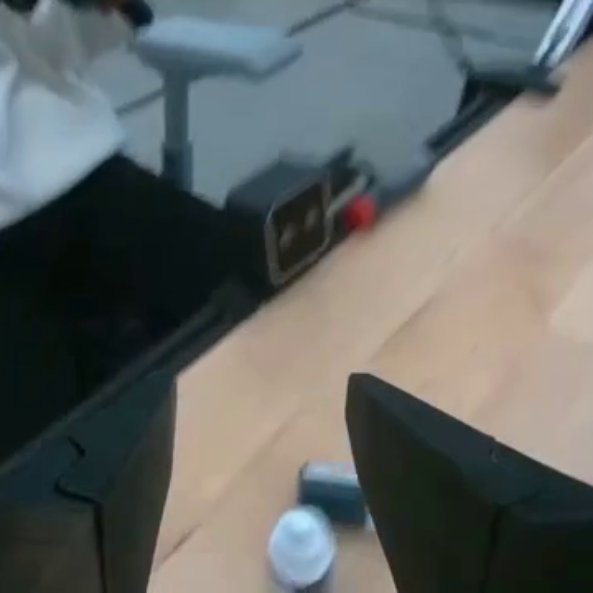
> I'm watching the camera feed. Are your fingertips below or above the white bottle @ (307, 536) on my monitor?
Above.
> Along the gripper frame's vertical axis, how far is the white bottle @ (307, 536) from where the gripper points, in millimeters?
55 mm down.
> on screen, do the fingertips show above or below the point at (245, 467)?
Above.
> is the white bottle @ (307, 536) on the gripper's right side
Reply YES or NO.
YES.
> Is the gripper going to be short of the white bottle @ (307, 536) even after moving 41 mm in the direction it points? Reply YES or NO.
NO.
